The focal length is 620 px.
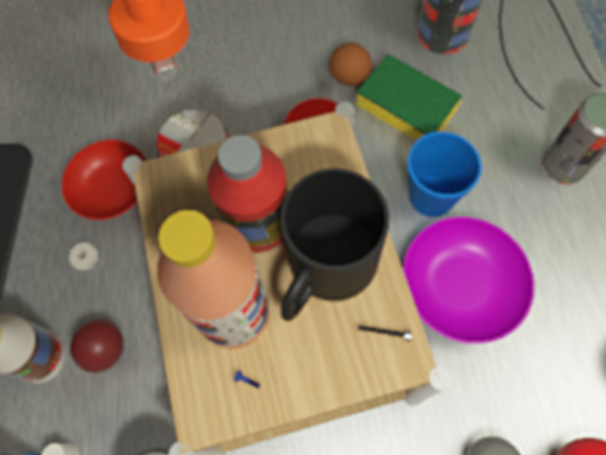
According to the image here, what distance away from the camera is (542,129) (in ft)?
2.581

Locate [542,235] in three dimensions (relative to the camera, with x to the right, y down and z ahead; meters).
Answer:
(0.282, 0.007, 0.741)

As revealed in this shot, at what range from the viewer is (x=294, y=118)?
2.506ft

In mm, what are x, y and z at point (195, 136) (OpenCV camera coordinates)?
(-119, -102, 673)

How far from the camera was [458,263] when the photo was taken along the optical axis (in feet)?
2.391

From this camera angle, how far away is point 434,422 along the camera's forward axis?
0.678 meters

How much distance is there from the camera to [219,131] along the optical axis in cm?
67.5

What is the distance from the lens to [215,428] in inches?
19.98

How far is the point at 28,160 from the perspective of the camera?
78.4 cm

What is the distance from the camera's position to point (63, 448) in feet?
2.103

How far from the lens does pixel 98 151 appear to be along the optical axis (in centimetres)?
77.6

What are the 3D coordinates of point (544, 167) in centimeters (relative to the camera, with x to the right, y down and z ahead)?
(29.6, -7.5, 75.9)
